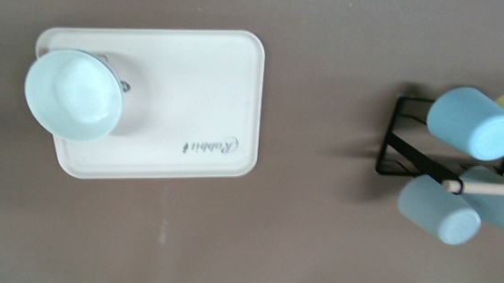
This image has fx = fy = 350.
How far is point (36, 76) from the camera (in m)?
0.440
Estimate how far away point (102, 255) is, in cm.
63.3
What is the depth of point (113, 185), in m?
0.571
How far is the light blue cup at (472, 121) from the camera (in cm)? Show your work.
Real size ≈ 6.8 cm
Edge pixels: (458, 148), (486, 96)
Apparent size = √((486 − 458)² + (148 − 96)²) = 59 px
Distance = focal length × real size ÷ apparent size = 350 × 6.8 ÷ 59 = 40.3 cm
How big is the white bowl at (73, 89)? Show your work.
Real size ≈ 11.8 cm
Edge pixels: (25, 95), (122, 95)
Apparent size = 122 − 25 = 97 px
